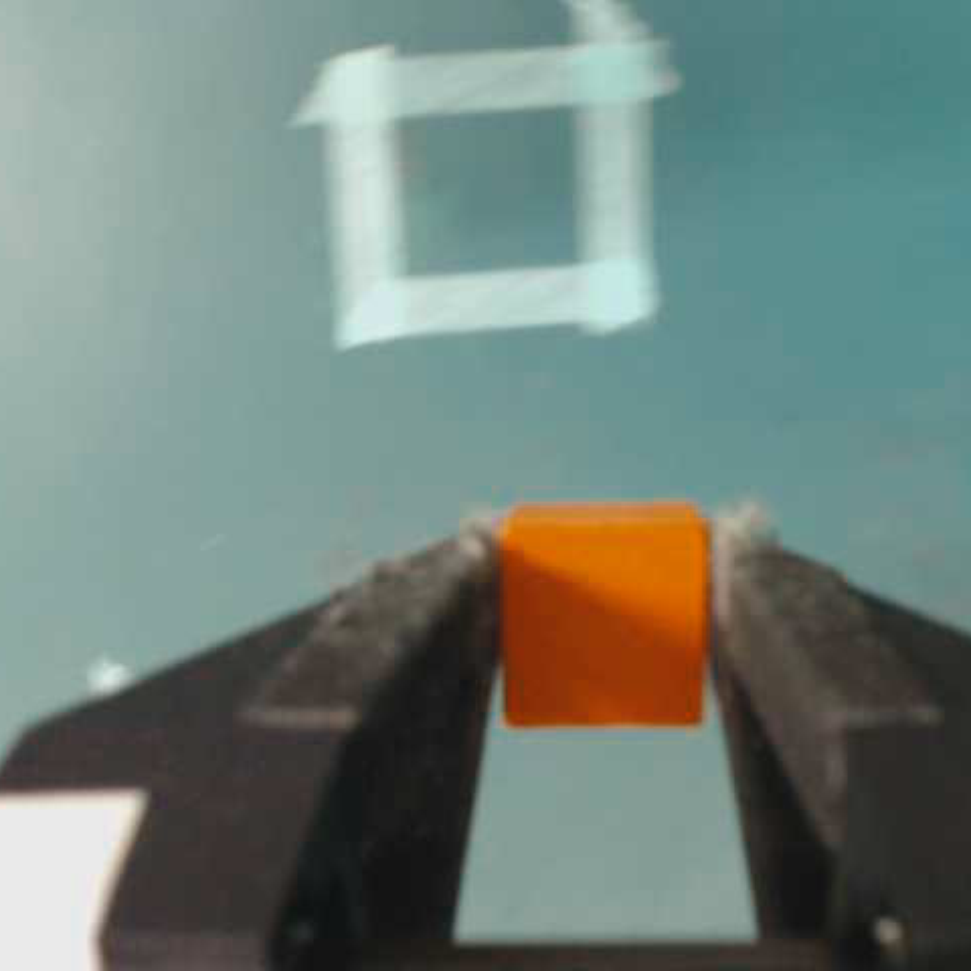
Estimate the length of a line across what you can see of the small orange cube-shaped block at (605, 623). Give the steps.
Actual size ≈ 2.6 cm
Opposite edges: (604, 505), (607, 725)
Apparent size = √((607 − 604)² + (725 − 505)²) = 220 px
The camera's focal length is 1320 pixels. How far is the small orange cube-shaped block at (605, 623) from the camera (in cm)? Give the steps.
Depth = focal length × actual size ÷ apparent size = 1320 × 2.6 ÷ 220 = 15.6 cm
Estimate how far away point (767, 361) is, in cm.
28.5
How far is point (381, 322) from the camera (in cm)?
28.3
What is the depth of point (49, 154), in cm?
27.8
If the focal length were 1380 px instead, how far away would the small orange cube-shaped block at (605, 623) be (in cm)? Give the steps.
Depth = focal length × actual size ÷ apparent size = 1380 × 2.6 ÷ 220 = 16.3 cm
